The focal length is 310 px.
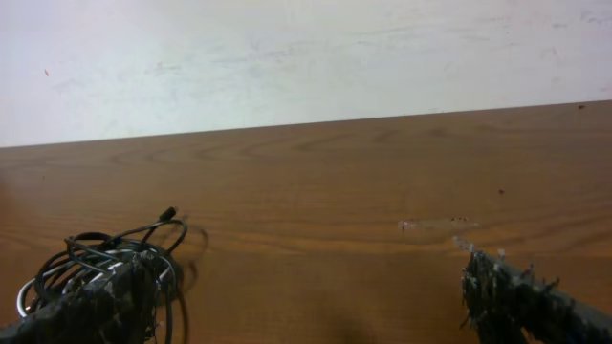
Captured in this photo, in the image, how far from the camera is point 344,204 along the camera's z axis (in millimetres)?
382

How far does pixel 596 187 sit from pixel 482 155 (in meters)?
0.12

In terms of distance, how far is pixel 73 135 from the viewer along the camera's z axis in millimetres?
718

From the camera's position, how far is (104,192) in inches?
19.86

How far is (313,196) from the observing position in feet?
1.33

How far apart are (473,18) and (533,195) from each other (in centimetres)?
28.6

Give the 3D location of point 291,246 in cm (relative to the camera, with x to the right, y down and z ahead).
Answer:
(-1.3, 8.2, 33.7)

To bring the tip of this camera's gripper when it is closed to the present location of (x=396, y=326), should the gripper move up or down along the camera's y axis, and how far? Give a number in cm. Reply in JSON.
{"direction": "down", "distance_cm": 8.8}

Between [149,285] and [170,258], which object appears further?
[170,258]

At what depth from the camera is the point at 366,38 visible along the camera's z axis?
1.663ft

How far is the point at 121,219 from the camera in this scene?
1.408 ft

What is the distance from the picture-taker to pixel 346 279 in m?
0.29

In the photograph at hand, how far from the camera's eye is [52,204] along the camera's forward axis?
0.49 metres

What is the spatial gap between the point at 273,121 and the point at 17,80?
0.57 meters

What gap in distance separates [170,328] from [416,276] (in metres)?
0.22

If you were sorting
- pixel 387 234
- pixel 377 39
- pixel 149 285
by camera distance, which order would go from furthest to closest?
pixel 377 39, pixel 387 234, pixel 149 285

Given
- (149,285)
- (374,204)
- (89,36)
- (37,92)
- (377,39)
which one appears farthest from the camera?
(37,92)

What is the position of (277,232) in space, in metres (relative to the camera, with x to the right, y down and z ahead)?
(-0.029, 0.071, 0.358)

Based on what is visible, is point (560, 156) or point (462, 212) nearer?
point (462, 212)

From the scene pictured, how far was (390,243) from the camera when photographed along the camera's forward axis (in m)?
0.32

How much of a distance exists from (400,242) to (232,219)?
0.666 ft

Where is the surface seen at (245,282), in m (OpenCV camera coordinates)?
(-0.057, 0.110, 0.305)

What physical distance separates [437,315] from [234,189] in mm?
302

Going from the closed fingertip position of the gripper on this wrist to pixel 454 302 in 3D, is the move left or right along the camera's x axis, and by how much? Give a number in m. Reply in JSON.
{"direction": "right", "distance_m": 0.125}

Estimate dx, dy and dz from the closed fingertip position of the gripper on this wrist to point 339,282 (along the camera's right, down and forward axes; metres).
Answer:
(0.034, 0.069, 0.193)

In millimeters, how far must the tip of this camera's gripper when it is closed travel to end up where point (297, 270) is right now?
221

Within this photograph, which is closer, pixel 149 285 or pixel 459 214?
pixel 149 285
